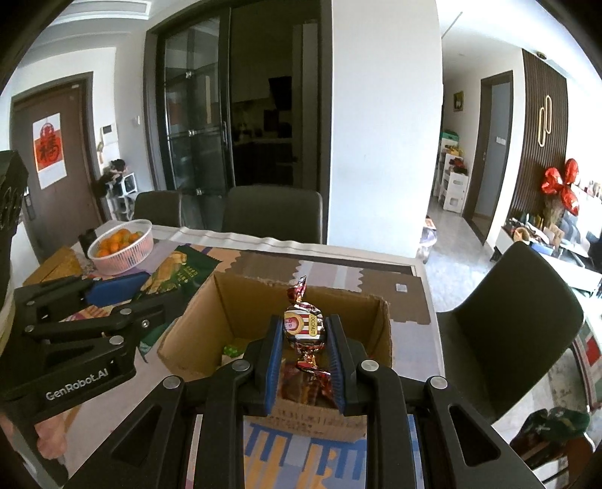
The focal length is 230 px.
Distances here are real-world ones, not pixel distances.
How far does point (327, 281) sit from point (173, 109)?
6.349ft

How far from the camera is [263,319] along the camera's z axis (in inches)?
12.59

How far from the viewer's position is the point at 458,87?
7.348ft

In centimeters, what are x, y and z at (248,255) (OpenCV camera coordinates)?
(-13.8, -0.8, 56.9)

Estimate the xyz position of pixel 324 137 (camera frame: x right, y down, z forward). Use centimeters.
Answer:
(11.8, -67.7, 117.2)

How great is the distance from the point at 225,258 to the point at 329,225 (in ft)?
3.31

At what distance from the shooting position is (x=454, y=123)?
268.2 cm

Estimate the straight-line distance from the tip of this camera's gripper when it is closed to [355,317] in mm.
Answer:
165

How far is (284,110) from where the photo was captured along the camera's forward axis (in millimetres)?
1999

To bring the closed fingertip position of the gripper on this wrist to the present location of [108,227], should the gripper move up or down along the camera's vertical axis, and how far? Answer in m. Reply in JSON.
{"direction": "up", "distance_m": 0.190}

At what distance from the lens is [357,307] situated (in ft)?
0.88

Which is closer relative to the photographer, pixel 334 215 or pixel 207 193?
pixel 334 215

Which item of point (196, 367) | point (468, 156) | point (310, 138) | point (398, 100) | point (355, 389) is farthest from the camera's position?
point (468, 156)

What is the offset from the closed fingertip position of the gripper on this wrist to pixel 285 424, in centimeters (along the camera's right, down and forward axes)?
(-2.1, 14.6, 7.8)

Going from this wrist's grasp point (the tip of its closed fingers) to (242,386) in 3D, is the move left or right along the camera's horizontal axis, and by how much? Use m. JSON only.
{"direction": "left", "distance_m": 0.021}

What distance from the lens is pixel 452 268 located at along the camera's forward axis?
1.71 m

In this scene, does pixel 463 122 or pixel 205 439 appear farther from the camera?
pixel 463 122

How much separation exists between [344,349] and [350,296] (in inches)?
7.40

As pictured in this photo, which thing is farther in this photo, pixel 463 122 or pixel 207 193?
pixel 463 122

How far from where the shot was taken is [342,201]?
4.472 ft

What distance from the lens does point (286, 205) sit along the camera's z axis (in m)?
0.73

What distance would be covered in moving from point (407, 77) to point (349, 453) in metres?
1.45

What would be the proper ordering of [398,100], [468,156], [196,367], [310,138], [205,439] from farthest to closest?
1. [468,156]
2. [310,138]
3. [398,100]
4. [196,367]
5. [205,439]

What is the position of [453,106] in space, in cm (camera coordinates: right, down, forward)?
(246.2, -250.8, 260.6)

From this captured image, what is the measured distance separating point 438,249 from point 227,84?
2293mm

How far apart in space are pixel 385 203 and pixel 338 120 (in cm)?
56.1

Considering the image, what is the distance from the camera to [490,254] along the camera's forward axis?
6.267 feet
